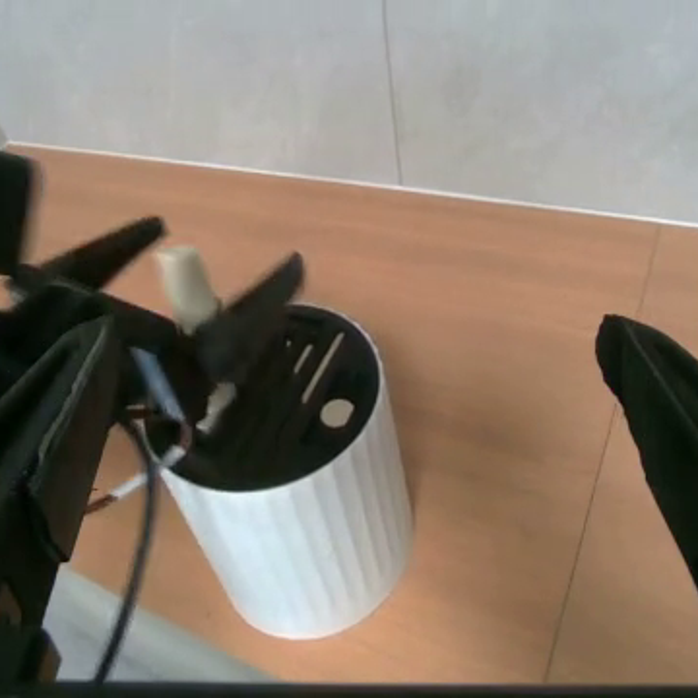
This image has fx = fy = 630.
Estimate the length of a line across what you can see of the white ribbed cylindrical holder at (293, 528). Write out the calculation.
Physical size: about 13.8 cm
Edge pixels: (217, 572), (401, 468)
Size in the image = sqrt((401 - 217)^2 + (572 - 468)^2) = 211 px
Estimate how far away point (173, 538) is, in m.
0.551
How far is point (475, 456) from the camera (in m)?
0.553
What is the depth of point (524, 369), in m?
0.611
